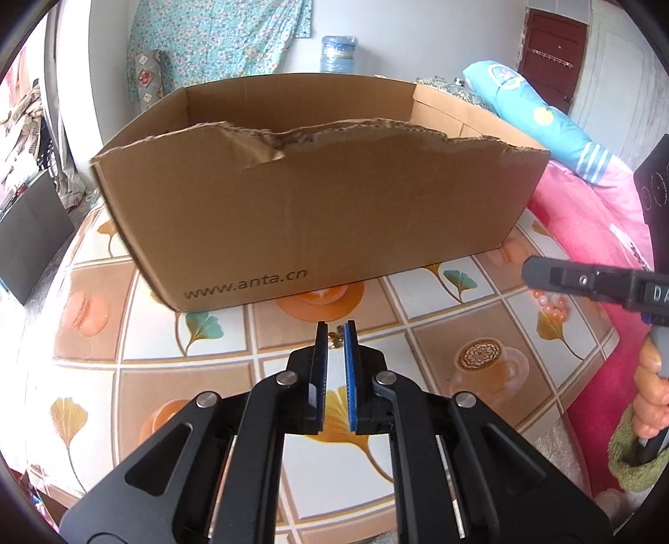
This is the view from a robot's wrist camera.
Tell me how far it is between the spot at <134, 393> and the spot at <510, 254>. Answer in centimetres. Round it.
33
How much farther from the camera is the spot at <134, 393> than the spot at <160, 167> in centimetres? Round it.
3
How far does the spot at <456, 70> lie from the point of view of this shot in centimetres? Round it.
168
